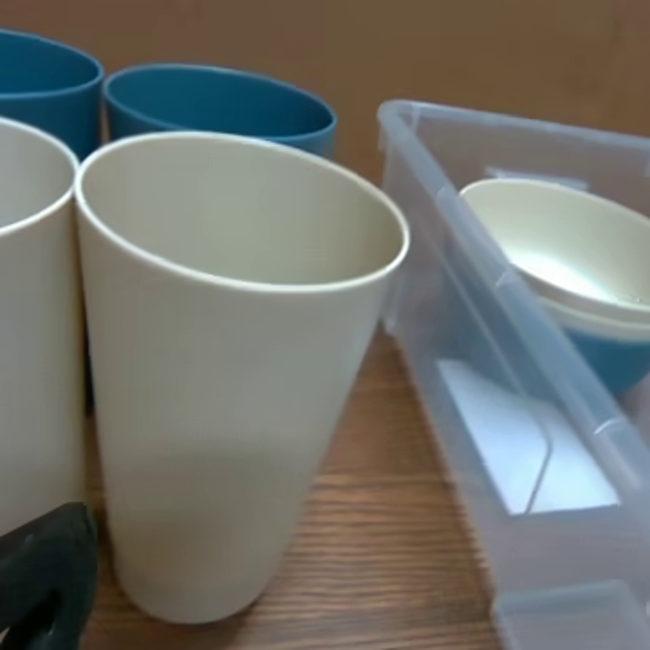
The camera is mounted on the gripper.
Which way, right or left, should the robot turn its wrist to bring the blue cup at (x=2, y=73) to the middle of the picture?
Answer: left
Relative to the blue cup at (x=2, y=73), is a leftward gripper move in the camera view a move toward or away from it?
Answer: toward
